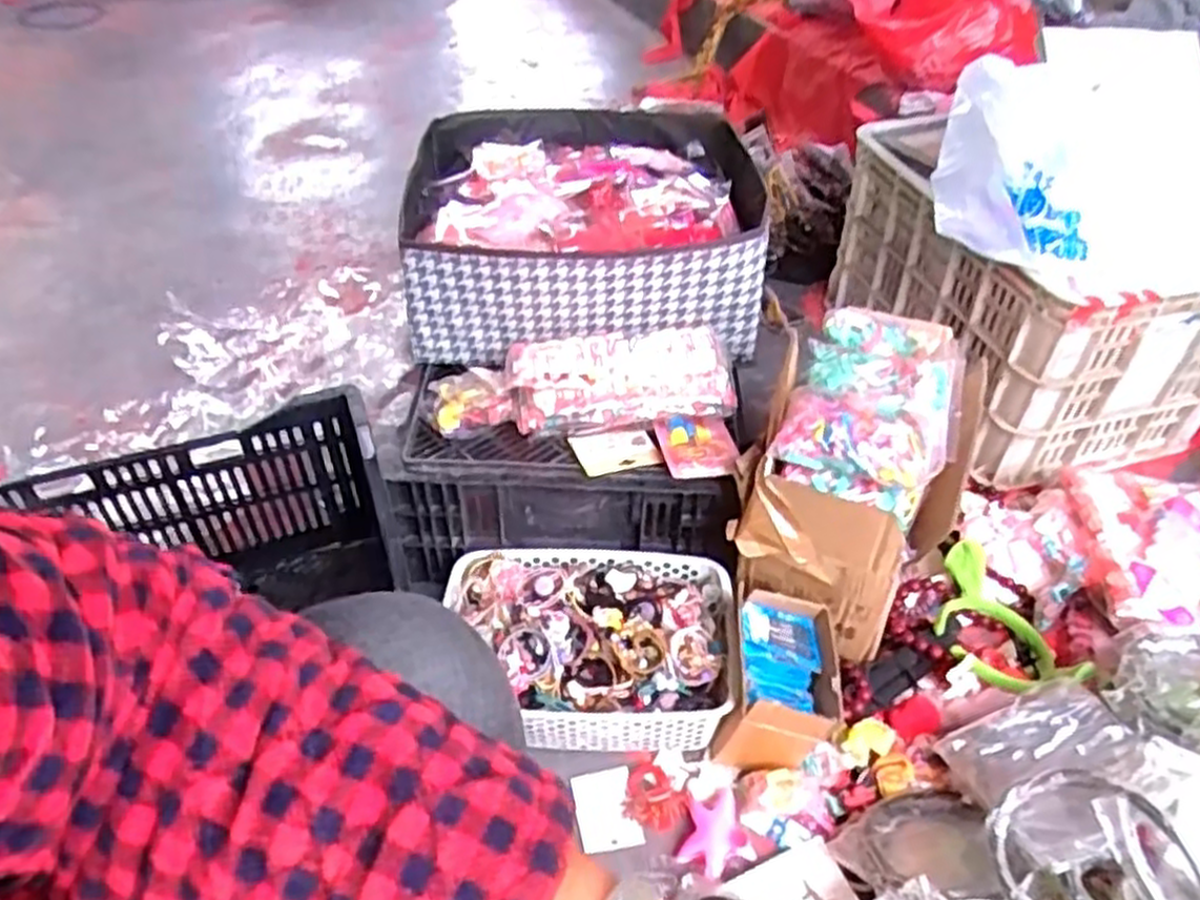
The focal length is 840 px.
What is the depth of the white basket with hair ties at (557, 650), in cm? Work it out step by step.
Edges: (441, 600), (732, 600)
Physical size ≈ 30.0 cm
Size in pixels = 732 - 441 = 291 px
Distance from the camera = focal length × physical size / size in pixels = 840 × 30.0 / 291 = 86.6 cm
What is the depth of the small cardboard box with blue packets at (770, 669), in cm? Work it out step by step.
Edges: (766, 590), (766, 768)
Physical size ≈ 17.5 cm
Size in pixels = 768 - 590 = 178 px
Distance from the camera = focal length × physical size / size in pixels = 840 × 17.5 / 178 = 82.6 cm
